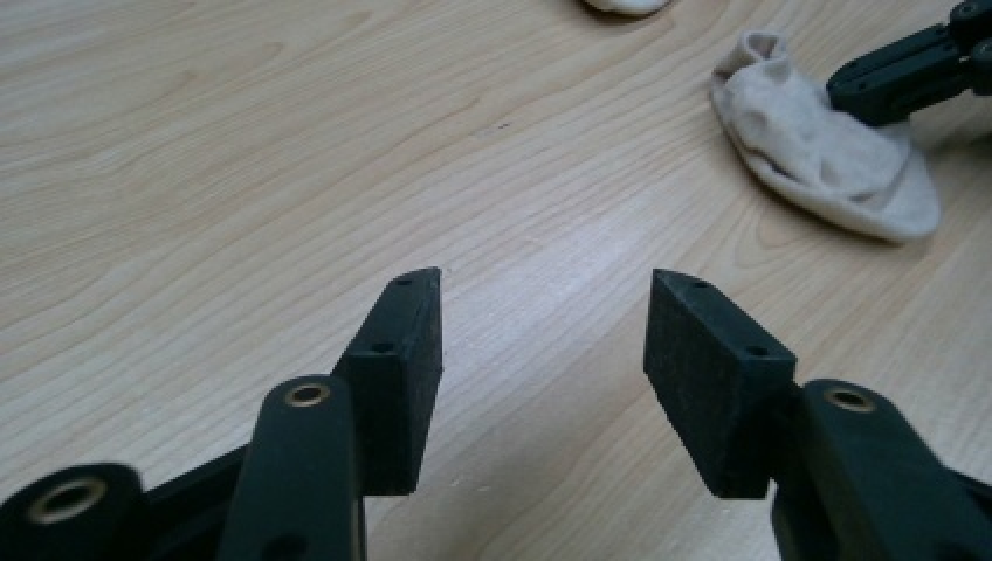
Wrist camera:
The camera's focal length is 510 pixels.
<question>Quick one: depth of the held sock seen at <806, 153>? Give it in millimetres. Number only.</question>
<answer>195</answer>
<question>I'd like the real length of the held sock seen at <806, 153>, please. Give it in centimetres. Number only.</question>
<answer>11.1</answer>
